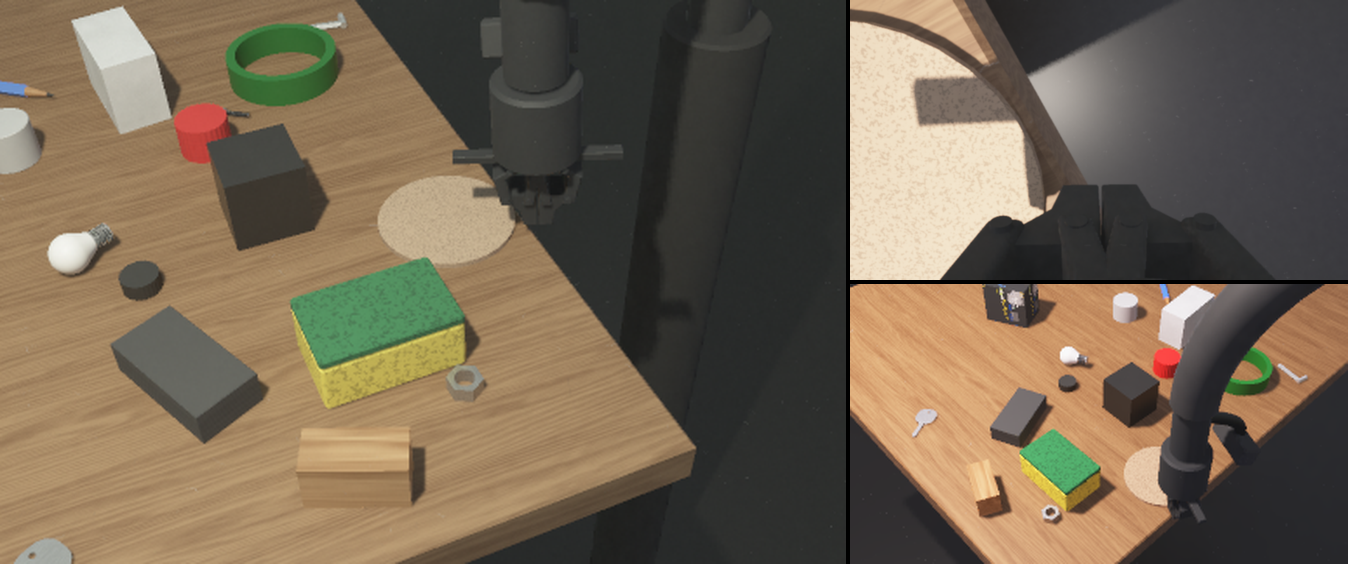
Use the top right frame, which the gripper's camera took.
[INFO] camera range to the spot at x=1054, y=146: 11.7 centimeters
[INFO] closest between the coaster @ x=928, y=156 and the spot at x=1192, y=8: the coaster @ x=928, y=156
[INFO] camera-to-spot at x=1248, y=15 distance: 96.5 centimeters
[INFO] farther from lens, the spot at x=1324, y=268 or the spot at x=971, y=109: the spot at x=1324, y=268
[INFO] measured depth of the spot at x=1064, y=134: 103.5 centimeters
